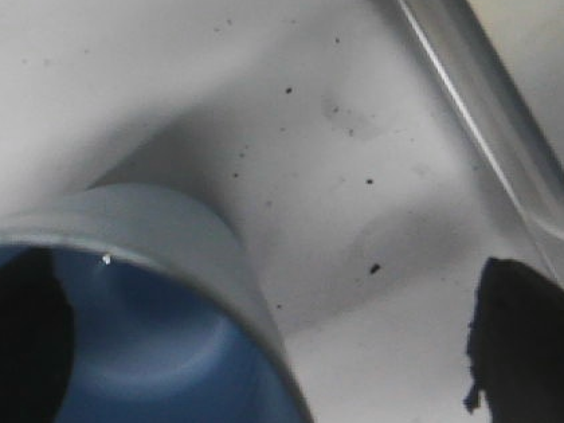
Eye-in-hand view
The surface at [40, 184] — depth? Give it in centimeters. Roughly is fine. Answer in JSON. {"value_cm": 16}
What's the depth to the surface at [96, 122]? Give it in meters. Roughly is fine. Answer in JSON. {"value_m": 0.16}
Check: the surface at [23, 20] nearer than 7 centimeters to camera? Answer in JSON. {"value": false}
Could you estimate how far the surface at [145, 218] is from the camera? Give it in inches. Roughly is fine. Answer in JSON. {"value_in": 5}
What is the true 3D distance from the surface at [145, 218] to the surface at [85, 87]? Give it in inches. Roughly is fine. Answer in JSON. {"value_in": 2}
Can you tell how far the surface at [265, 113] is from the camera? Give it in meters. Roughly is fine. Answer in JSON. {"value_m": 0.16}
